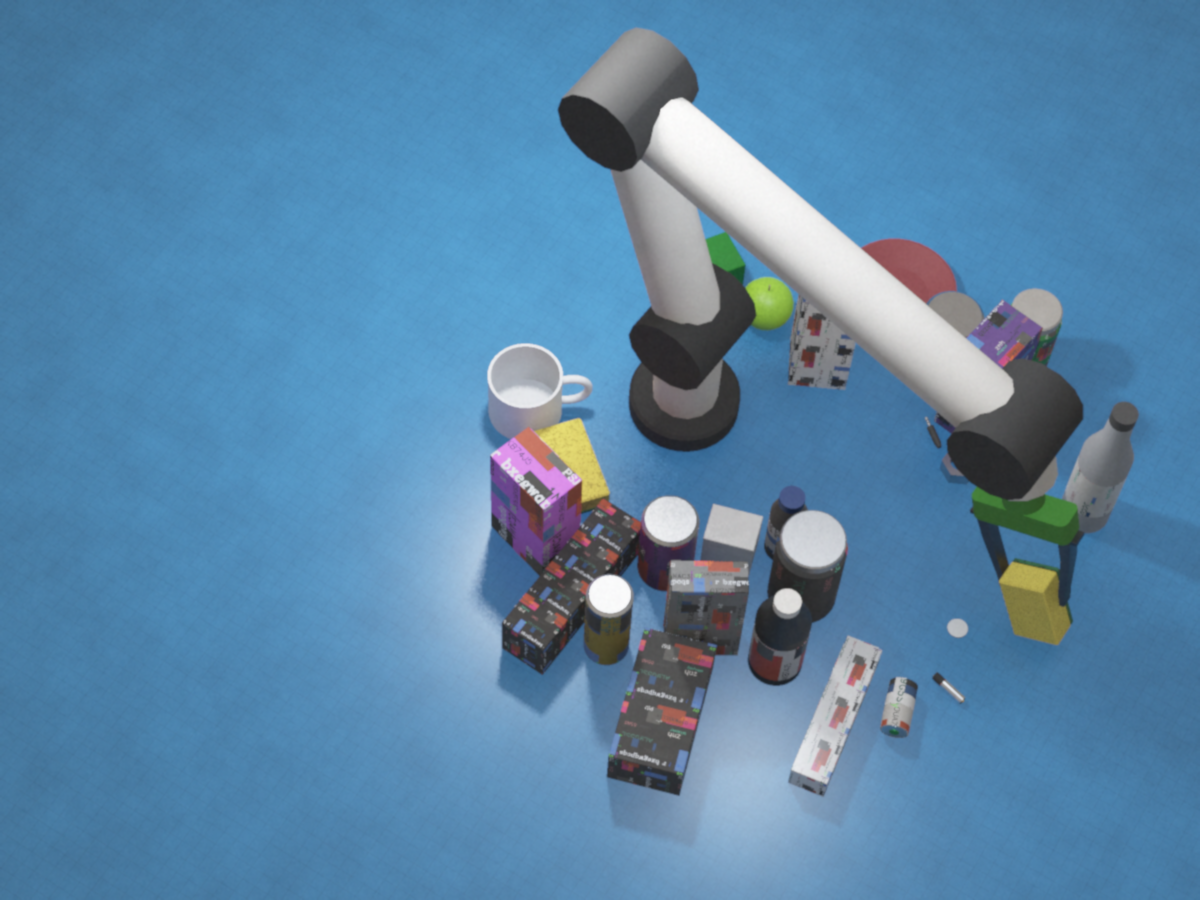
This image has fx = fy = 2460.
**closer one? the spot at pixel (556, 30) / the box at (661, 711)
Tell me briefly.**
Going with the box at (661, 711).

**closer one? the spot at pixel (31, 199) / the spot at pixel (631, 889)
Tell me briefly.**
Going with the spot at pixel (631, 889).

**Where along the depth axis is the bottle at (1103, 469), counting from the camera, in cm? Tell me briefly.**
It's roughly 281 cm from the lens.

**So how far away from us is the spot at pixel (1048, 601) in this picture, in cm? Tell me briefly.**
Depth: 277 cm.

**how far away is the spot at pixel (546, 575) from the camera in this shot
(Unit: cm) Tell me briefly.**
Its depth is about 281 cm.

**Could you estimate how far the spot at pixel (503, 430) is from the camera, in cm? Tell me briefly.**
Roughly 297 cm from the viewpoint.

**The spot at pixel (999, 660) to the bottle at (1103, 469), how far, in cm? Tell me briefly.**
Approximately 25 cm.

